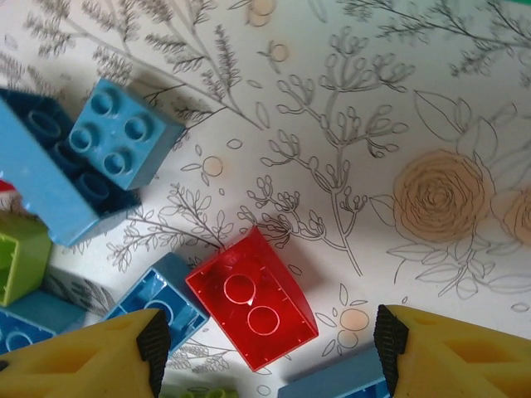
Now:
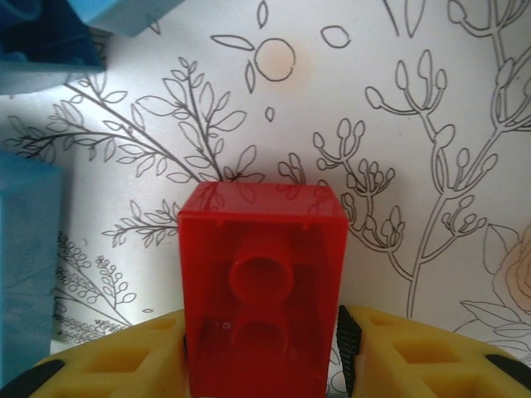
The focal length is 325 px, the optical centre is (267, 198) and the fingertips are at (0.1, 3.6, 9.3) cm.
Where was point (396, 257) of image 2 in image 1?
[328, 239]
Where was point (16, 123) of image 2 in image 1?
[110, 246]
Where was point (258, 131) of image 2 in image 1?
[220, 202]
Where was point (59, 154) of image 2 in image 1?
[132, 254]
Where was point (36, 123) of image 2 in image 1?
[118, 242]
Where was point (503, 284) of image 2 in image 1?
[405, 230]
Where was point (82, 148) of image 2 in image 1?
[142, 246]
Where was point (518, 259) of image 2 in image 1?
[402, 210]
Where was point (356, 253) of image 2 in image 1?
[304, 246]
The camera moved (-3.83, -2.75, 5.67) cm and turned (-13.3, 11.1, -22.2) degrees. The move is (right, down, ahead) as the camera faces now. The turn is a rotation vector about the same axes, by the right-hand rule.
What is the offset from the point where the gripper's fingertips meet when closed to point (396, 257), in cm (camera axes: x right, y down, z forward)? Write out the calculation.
Match in image 1: (328, 239)
Lens distortion: small
With the camera's turn undone = (328, 239) rotated by (13.3, -11.1, 22.2) degrees = (260, 172)
Shift in x = 260 - 396 = -136 px
Pixels from centre = 260 - 267 = -7 px
Depth = (focal length * move right - pixels from centre * move ahead) / shift = (325 * (-3.83) - (-7) * 5.67) / (-136) = (-1244.75 - (-39.69)) / (-136) = -1205.06 / (-136) = 8.9 cm
Right of the camera = (x - centre x) * depth / focal length = (396 - 267) * 8.9 / 325 = 3.5 cm
Down from the camera = (y - centre y) * depth / focal length = (257 - 198) * 8.9 / 325 = 1.6 cm
Offset = (right, down, depth) - fingertips = (3.5, 1.6, 8.9) - (0.1, 3.6, 9.3) = (3.4, -2.0, -0.4) cm
Between the fingers? no
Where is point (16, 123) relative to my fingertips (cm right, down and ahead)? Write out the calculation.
Match in image 1: (110, 246)
Lens distortion: small
With the camera's turn undone = (110, 246) rotated by (13.3, -11.1, 22.2) degrees = (29, 88)
Shift in y = 88 - 123 = -35 px
Pixels from centre = 88 - 198 = -110 px
Depth = (focal length * move down - pixels from centre * move ahead) / shift = (325 * (-2.75) - (-110) * 5.67) / (-35) = (-893.75 - (-623.7)) / (-35) = -270.05 / (-35) = 7.7 cm
Right of the camera = (x - centre x) * depth / focal length = (16 - 267) * 7.7 / 325 = -5.9 cm
Down from the camera = (y - centre y) * depth / focal length = (123 - 198) * 7.7 / 325 = -1.8 cm
Offset = (right, down, depth) - fingertips = (-5.9, -1.8, 7.7) - (0.1, 3.6, 9.3) = (-6.0, -5.4, -1.6) cm
Between the fingers? no
